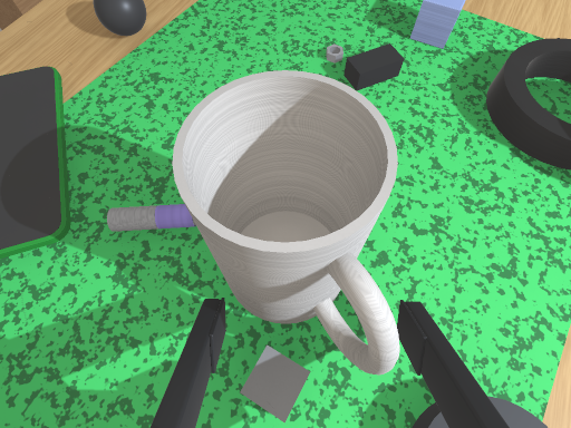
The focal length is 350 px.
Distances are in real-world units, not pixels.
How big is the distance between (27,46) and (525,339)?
1.388 ft

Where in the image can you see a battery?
[149, 217]

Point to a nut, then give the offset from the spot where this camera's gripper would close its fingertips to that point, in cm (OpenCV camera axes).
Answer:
[335,54], offset (2.7, -17.9, 10.7)

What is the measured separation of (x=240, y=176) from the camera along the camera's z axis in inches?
6.54

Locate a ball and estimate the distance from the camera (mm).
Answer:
(121, 16), 274 mm

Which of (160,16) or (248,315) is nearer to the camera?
(248,315)

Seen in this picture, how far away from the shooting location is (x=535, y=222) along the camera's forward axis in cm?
21.6

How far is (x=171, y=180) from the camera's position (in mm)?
232

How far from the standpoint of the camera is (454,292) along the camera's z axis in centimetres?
19.6

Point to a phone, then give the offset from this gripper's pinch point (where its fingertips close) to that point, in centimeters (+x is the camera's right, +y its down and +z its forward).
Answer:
(32, 162), offset (-18.0, -8.4, 5.7)

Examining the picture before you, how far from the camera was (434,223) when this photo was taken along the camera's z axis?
0.216 m

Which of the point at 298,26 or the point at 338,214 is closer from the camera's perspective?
the point at 338,214

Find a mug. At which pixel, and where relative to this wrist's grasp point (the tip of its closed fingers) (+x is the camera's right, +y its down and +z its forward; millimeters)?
[293, 190], offset (-8, -64, 21)

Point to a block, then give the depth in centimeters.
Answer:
(274,382), 15.5 centimeters

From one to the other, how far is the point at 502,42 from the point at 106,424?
388mm

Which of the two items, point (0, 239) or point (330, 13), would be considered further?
point (330, 13)

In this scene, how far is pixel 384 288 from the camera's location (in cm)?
19.7

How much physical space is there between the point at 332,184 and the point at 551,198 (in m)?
0.159

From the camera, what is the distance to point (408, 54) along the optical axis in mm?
288

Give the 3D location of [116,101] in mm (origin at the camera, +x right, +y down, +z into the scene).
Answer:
(-129, -86, 264)

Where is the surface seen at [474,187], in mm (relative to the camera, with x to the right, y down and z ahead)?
(125, -17, 228)

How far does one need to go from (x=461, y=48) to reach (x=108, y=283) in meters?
0.321

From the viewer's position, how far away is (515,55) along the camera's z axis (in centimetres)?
25.2
